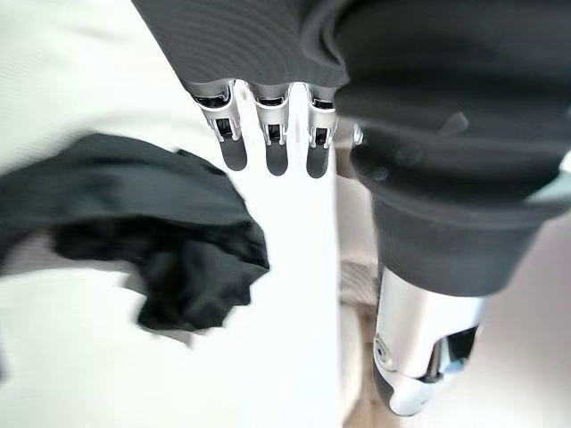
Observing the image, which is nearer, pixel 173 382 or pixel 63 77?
pixel 63 77

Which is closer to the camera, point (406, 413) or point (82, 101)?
point (406, 413)

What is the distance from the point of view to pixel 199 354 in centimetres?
40.7

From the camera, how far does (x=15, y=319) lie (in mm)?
236

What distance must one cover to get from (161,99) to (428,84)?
0.393 meters

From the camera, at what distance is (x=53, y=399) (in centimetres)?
24.9

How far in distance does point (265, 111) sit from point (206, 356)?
0.395 m

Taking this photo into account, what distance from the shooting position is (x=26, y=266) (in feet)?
0.798

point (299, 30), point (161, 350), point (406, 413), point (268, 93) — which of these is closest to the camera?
point (299, 30)

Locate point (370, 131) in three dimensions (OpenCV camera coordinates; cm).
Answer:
(1.6, -2.1, 6.1)

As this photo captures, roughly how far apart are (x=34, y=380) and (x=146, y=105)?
11.96 inches

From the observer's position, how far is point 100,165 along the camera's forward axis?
11.00 inches

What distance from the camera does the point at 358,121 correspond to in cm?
6.1

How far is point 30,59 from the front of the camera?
25.6 centimetres

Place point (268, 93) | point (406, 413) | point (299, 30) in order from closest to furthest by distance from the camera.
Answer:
point (299, 30) < point (406, 413) < point (268, 93)

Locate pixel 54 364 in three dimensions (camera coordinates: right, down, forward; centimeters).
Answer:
(-22.3, 12.4, 25.2)

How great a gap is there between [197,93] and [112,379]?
32.1cm

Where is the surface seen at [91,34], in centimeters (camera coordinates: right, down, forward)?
(-22.0, -20.8, 29.3)

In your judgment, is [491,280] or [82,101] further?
[82,101]

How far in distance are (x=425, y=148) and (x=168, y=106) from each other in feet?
1.294

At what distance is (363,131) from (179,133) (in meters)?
0.380

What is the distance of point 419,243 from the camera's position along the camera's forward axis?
2.48 inches

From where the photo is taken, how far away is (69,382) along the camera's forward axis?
0.851ft
